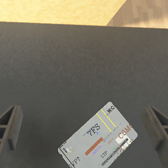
Q: How far is the card in front of your fingers, counting only the gripper's forward direction? No need to be exact. Say it as you would aloud.
A: fifty-two millimetres
Q: In the left-right direction, how far is the card from the fingers? No need to be exact. Say it as you would aloud.
A: right by twenty-eight millimetres
